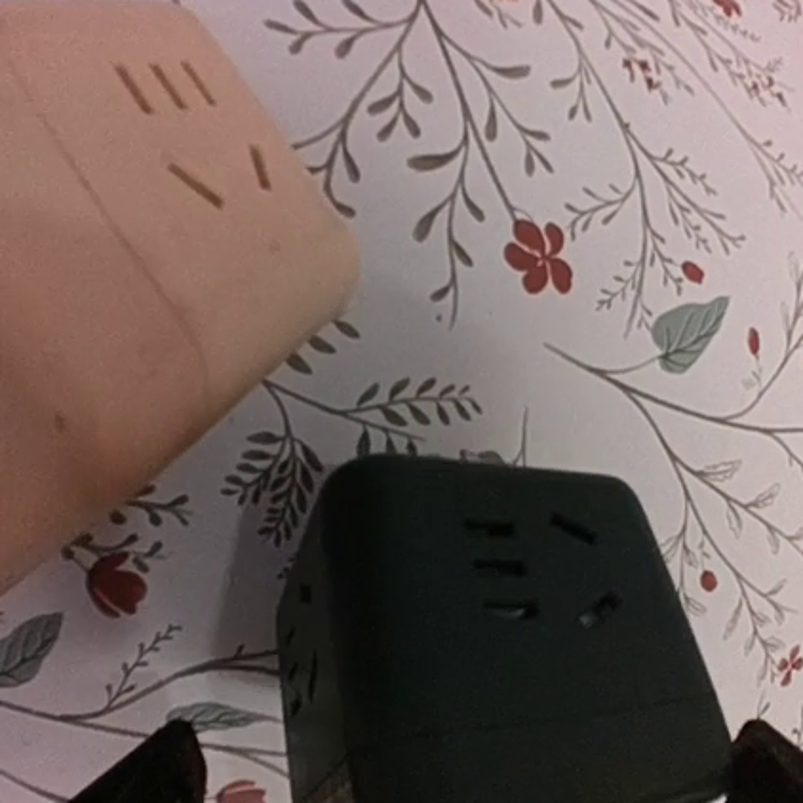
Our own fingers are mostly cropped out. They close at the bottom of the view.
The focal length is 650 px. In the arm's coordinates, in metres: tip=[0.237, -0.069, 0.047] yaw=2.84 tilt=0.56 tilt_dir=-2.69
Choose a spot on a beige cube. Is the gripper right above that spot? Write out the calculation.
Beige cube: at (99, 246)
Going straight down, the gripper lands at: (466, 768)
Offset right in the image ~ -0.046 m
Offset up in the image ~ 0.071 m
Image right, in the arm's axes = (cos(yaw), sin(yaw)) = (cos(2.84), sin(2.84)) = (-0.955, 0.297)
Image up, in the arm's axes = (-sin(yaw), cos(yaw)) = (-0.297, -0.955)
Move = offset right * image right + offset up * image up = -0.046 * (-0.955, 0.297) + 0.071 * (-0.297, -0.955) = (0.023, -0.081) m
New position = tip + move = (0.237, -0.069) + (0.023, -0.081) = (0.260, -0.150) m
Distance to move = sqrt(0.023**2 + (-0.081)**2) = 0.084 m
Lined up (within 0.02 m)? 0.084 >= 0.02, so no
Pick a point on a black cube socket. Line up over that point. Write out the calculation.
Black cube socket: at (497, 689)
Going straight down, the gripper lands at: (466, 768)
Offset right in the image ~ -0.004 m
Offset up in the image ~ 0.023 m
Image right, in the arm's axes = (cos(yaw), sin(yaw)) = (cos(2.84), sin(2.84)) = (-0.955, 0.297)
Image up, in the arm's axes = (-sin(yaw), cos(yaw)) = (-0.297, -0.955)
Move = offset right * image right + offset up * image up = -0.004 * (-0.955, 0.297) + 0.023 * (-0.297, -0.955) = (-0.003, -0.023) m
New position = tip + move = (0.237, -0.069) + (-0.003, -0.023) = (0.234, -0.092) m
Distance to move = sqrt((-0.003)**2 + (-0.023)**2) = 0.023 m
Lined up before the move (within 0.02 m)? 0.023 >= 0.02, so no
